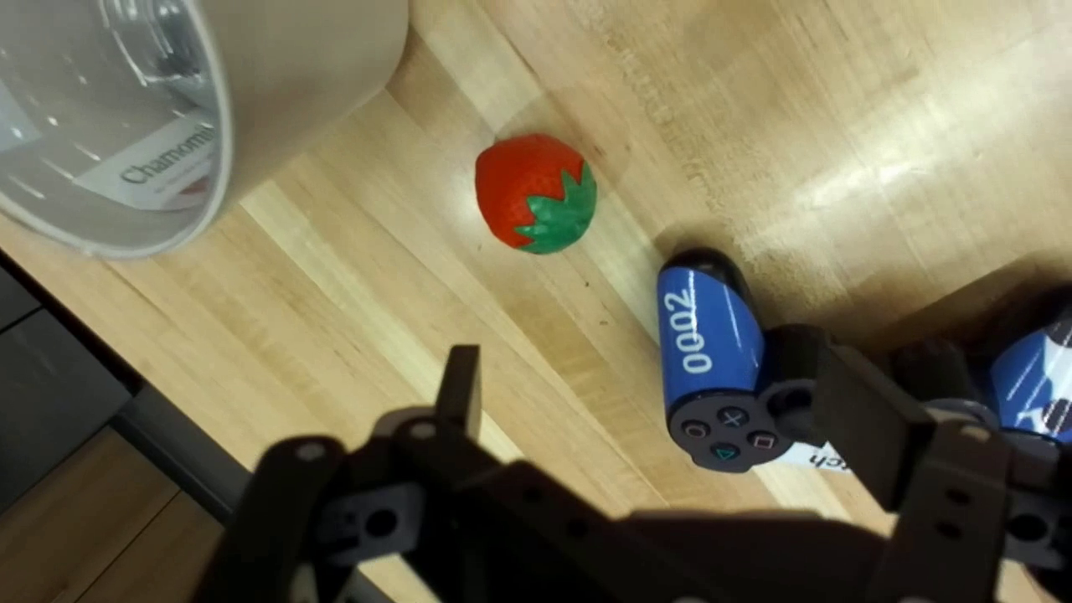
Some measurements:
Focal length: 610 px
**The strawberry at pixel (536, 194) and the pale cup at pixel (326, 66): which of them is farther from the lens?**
The strawberry.

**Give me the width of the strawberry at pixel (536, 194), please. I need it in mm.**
43 millimeters.

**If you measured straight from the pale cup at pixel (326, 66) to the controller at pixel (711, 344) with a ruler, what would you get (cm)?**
15.9 centimeters.

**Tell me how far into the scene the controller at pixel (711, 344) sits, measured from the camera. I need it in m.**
0.229 meters.

